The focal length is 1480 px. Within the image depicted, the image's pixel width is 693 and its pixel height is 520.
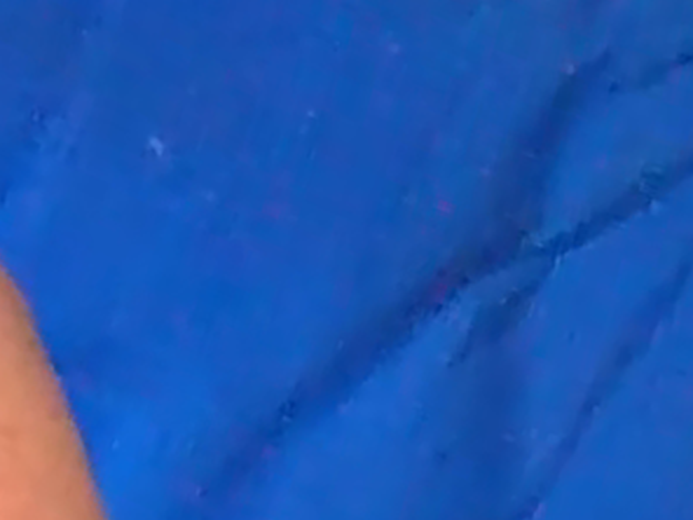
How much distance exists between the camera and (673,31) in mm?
509

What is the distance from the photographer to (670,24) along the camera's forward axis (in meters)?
0.511

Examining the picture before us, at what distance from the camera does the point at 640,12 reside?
0.522 meters

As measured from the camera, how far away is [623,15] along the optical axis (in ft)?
1.728
